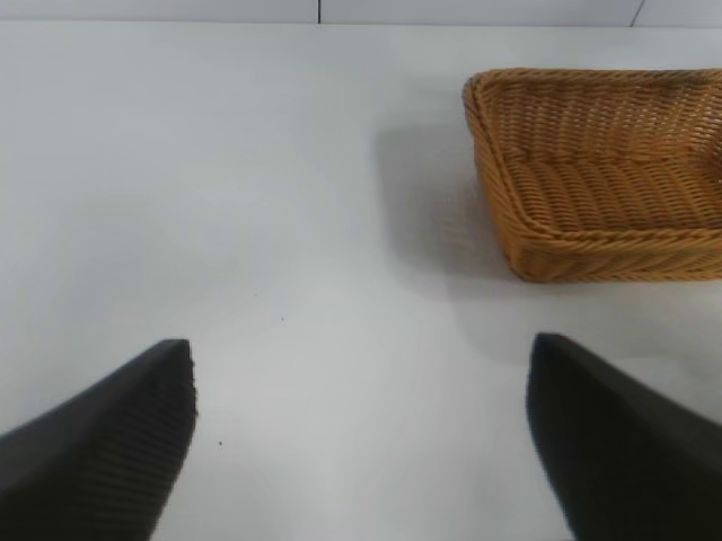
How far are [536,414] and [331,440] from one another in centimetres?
27.2

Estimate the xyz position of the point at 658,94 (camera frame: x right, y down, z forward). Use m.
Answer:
(0.251, -0.140, 0.509)

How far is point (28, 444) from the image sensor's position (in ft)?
0.254

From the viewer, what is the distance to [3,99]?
1.802 feet

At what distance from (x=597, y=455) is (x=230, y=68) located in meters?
0.589

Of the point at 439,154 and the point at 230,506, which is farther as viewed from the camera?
the point at 439,154

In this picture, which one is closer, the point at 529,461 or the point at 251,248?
the point at 529,461

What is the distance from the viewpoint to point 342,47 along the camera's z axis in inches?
25.43

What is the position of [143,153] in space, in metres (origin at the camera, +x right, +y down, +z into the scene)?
(-0.199, -0.090, 0.519)

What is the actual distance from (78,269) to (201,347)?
0.118m

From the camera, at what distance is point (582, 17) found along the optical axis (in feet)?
2.315

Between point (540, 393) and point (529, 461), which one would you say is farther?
point (529, 461)

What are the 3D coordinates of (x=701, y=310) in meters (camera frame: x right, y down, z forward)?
(0.260, 0.043, 0.459)

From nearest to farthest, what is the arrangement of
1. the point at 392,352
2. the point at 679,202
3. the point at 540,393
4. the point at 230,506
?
the point at 540,393, the point at 230,506, the point at 392,352, the point at 679,202

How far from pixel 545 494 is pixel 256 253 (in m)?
0.266

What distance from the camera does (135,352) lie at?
399mm

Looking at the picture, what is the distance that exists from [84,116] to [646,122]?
1.687 feet

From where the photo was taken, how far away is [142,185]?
1.627 ft

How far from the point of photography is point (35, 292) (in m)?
0.423

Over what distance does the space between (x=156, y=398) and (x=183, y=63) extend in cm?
57.0

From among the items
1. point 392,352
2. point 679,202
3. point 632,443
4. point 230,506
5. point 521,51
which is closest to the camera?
point 632,443

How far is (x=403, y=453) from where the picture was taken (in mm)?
369

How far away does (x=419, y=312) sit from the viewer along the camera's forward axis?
437 mm
